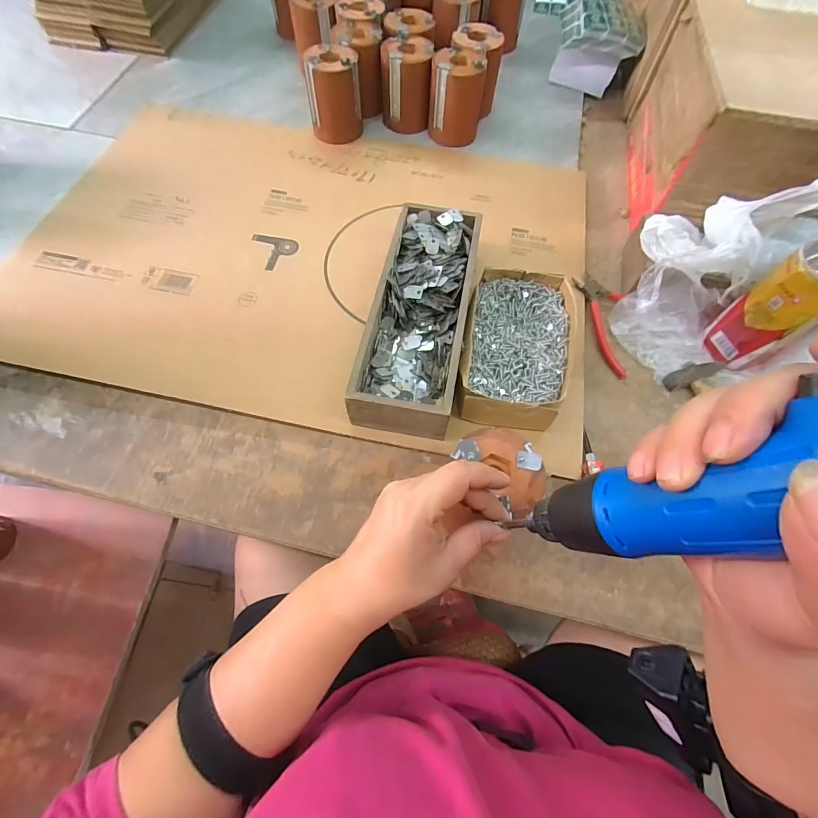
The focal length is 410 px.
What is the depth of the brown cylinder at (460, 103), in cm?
63.2
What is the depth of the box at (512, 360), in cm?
46.5
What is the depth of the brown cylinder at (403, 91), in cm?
64.9
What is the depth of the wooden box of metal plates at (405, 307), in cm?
47.3
